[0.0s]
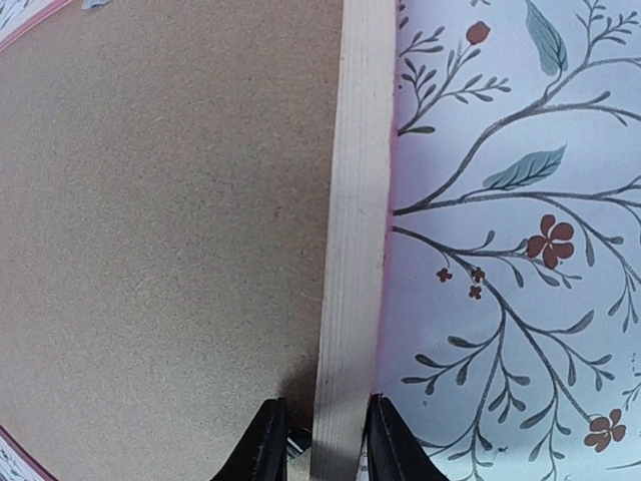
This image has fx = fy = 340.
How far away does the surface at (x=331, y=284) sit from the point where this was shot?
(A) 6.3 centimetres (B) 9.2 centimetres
B
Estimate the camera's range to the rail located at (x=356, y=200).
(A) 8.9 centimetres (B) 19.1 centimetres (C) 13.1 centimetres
A
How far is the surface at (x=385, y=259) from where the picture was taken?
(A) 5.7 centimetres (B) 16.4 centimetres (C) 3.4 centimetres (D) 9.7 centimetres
D
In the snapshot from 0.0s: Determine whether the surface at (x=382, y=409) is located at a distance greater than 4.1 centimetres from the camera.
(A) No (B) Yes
B
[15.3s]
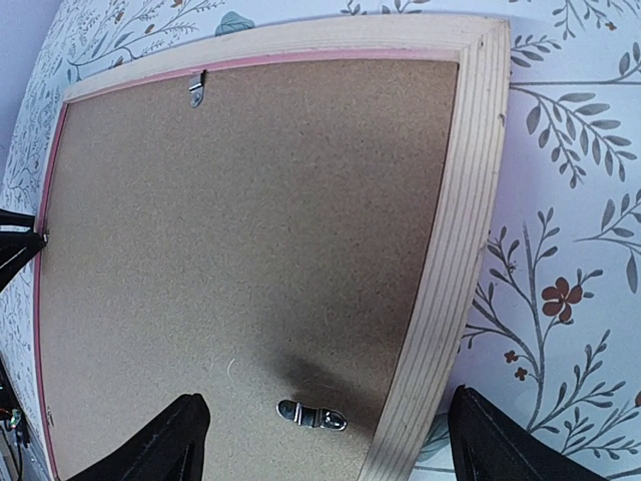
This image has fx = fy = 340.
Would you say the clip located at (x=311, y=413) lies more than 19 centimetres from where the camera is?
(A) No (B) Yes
A
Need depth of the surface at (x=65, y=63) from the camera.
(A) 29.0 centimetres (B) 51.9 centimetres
A
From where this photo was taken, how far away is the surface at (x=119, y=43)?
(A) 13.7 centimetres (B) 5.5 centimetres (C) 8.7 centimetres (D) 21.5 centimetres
D
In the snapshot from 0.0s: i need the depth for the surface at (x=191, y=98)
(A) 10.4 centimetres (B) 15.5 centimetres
A
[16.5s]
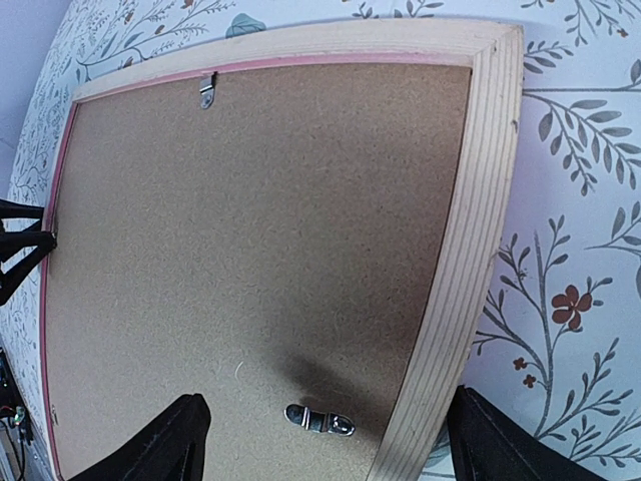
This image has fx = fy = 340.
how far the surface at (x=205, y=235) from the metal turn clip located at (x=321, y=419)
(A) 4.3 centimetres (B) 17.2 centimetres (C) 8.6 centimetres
C
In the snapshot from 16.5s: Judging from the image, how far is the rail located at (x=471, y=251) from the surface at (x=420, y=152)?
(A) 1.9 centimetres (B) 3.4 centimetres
B
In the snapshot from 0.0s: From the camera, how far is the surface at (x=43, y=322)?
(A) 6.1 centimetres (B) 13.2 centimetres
B
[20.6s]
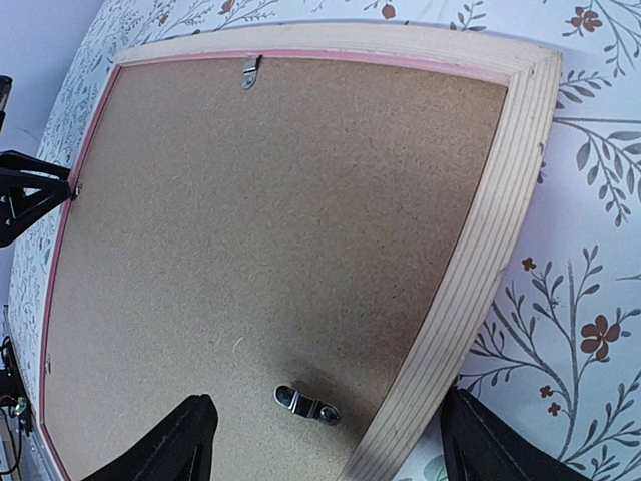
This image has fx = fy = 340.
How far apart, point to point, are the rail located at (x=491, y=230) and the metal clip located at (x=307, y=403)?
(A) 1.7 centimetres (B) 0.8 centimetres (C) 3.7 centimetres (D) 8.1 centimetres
D
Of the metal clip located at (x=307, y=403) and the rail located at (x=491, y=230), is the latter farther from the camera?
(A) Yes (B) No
B
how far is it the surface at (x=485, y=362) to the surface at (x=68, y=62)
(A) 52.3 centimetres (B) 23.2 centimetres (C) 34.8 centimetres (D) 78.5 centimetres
D
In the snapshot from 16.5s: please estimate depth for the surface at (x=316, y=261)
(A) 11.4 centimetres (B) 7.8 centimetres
A
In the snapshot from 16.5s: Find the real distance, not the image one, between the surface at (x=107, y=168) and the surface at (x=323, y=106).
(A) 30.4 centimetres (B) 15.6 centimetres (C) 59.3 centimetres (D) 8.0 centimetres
B
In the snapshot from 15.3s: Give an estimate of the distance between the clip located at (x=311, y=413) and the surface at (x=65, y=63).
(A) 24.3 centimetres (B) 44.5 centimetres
B
